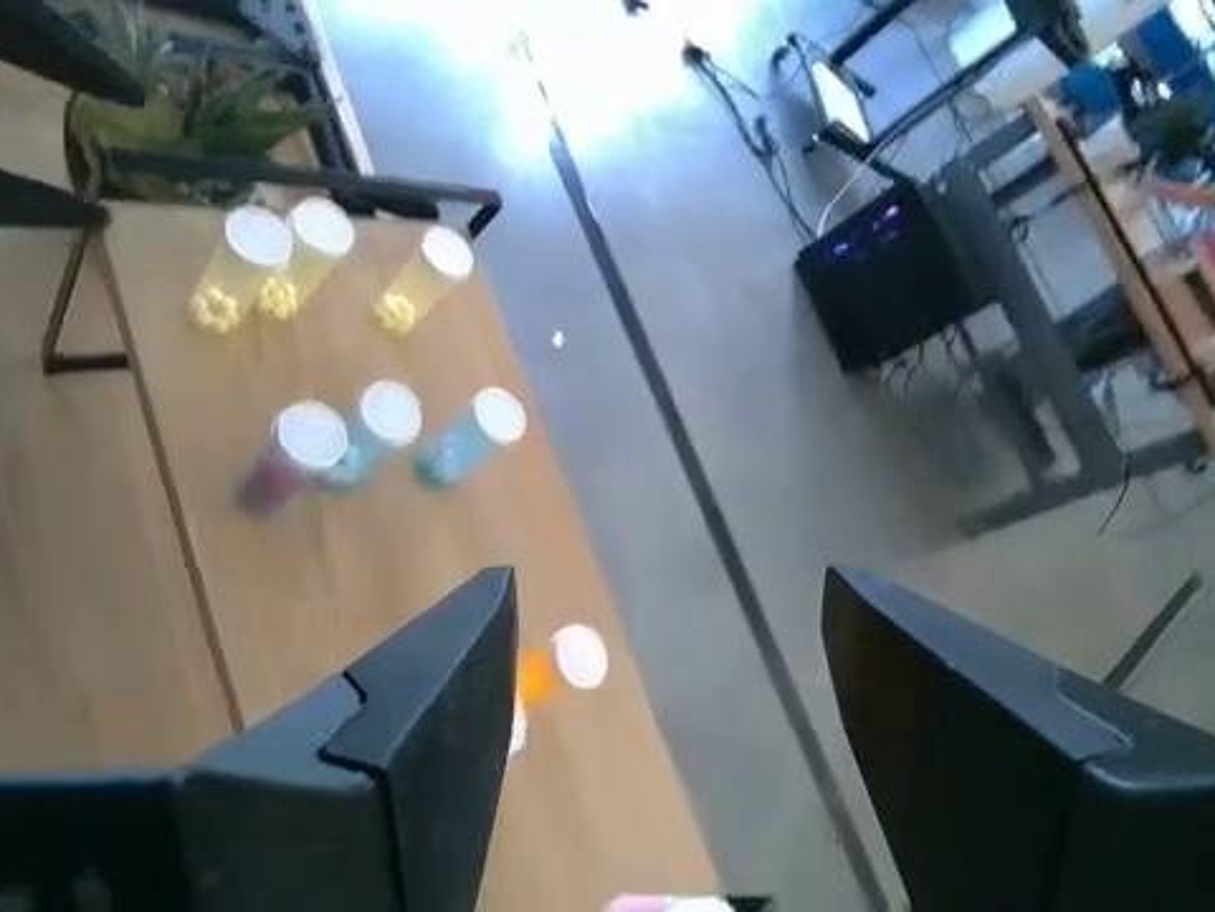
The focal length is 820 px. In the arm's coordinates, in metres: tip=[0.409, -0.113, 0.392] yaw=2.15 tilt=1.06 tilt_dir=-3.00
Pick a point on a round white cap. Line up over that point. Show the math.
Round white cap: pixel (254, 229)
Where the gripper would land: (119, 850)
Gap right in the image ~ -0.045 m (measured in the arm's xy plane; from this camera angle, the point appears right of the landing spot)
Gap up in the image ~ 0.199 m
Image right, in the arm's axes = (cos(yaw), sin(yaw)) = (cos(2.15), sin(2.15)) = (-0.547, 0.837)
Image up, in the arm's axes = (-sin(yaw), cos(yaw)) = (-0.837, -0.547)
Move = gap right * image right + gap up * image up = -0.045 * (-0.547, 0.837) + 0.199 * (-0.837, -0.547) = (-0.142, -0.147) m
New position = tip + move = (0.409, -0.113) + (-0.142, -0.147) = (0.267, -0.260) m
Distance to move = sqrt((-0.142)**2 + (-0.147)**2) = 0.204 m
Already lined up (within 0.02 m)? 0.204 >= 0.02, so no
